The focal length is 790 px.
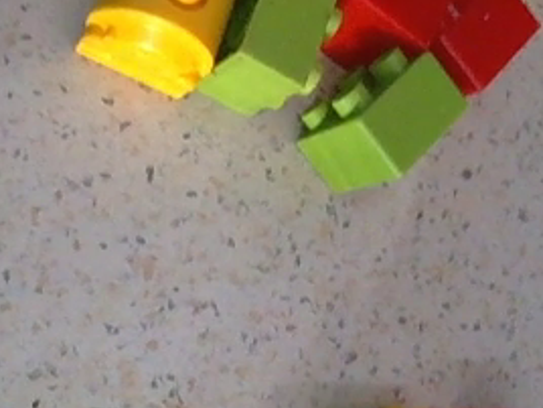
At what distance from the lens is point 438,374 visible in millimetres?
242

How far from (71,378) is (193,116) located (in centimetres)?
7.6

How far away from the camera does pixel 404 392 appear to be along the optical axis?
0.772ft

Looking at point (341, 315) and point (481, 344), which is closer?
point (341, 315)

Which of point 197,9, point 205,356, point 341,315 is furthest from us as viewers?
point 341,315

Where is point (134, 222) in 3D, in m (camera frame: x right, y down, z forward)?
(-0.036, 0.005, 0.203)

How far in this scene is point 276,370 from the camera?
21.7 centimetres

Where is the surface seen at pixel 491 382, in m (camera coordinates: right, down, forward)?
(0.065, 0.054, 0.250)

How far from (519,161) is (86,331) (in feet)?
0.498

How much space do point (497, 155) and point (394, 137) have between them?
0.070m

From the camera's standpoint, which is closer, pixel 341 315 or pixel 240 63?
pixel 240 63

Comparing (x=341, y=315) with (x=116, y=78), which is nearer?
(x=116, y=78)

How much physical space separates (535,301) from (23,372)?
0.531 ft

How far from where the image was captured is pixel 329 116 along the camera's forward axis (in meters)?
0.217

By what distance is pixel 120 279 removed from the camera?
0.654 feet

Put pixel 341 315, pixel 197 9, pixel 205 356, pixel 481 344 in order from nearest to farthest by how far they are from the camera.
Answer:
pixel 197 9, pixel 205 356, pixel 341 315, pixel 481 344

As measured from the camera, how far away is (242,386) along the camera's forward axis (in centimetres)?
21.2

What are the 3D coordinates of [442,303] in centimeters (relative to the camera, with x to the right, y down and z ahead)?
(5.0, 2.9, 24.5)

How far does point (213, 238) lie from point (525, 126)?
0.118 m

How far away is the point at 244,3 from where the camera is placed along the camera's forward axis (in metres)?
0.202

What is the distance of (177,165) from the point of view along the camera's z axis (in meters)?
0.211

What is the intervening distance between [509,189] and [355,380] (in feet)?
0.270

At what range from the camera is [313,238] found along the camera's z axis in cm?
22.7
